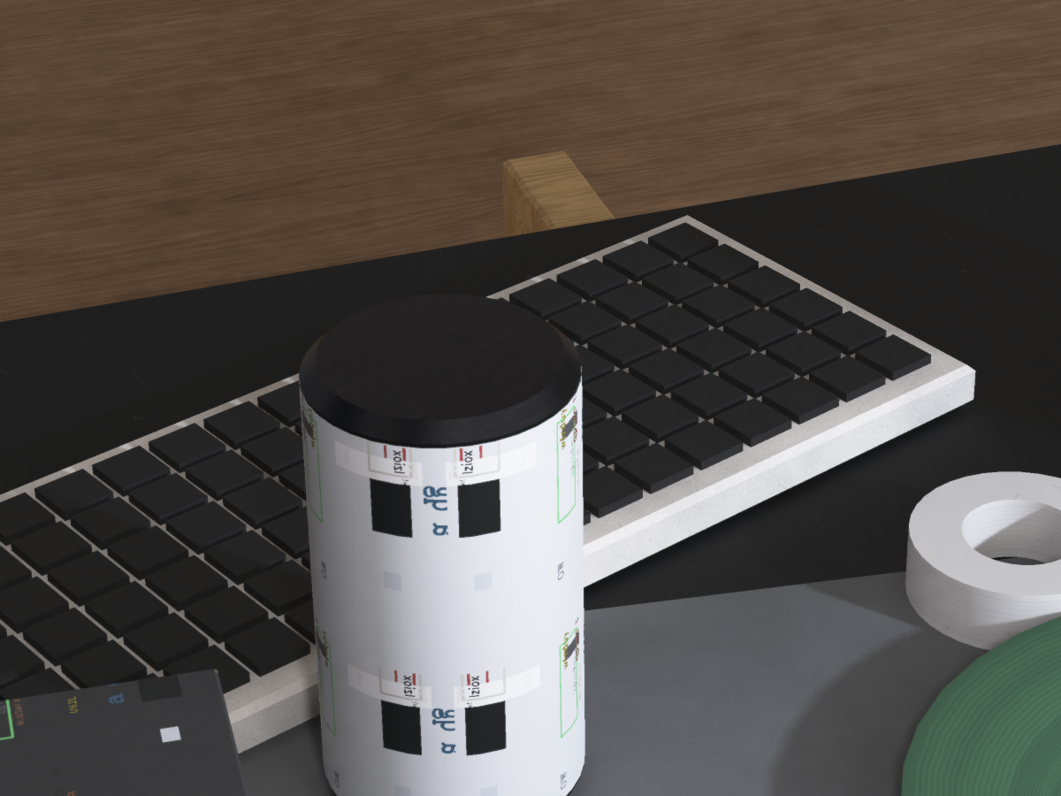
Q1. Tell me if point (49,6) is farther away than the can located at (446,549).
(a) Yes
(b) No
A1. (a)

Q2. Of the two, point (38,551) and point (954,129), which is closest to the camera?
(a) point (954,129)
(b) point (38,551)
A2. (b)

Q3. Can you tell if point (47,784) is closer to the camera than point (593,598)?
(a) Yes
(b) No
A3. (a)

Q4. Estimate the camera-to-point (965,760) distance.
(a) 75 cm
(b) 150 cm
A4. (a)

